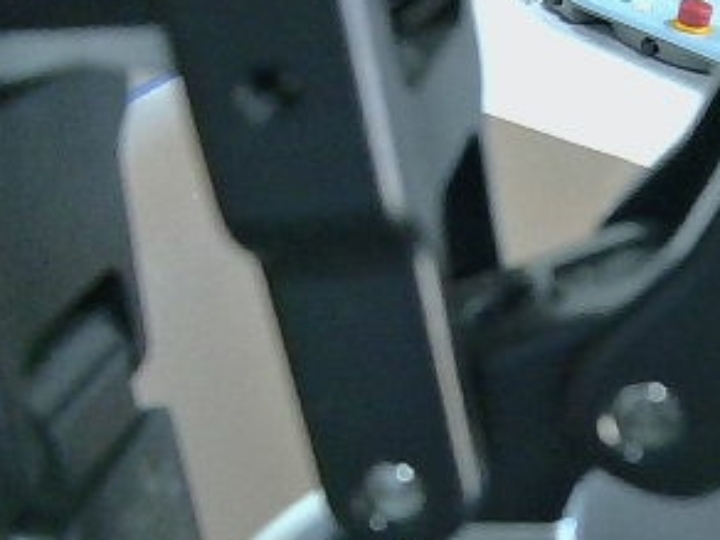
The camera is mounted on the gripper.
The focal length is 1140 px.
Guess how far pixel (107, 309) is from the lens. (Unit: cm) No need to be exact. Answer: 11
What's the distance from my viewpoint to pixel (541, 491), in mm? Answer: 88
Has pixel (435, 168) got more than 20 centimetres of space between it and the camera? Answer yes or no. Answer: no
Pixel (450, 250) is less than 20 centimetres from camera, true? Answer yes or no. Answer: yes
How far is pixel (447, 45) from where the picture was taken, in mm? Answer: 85
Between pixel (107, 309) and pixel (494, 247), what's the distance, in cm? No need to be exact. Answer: 4
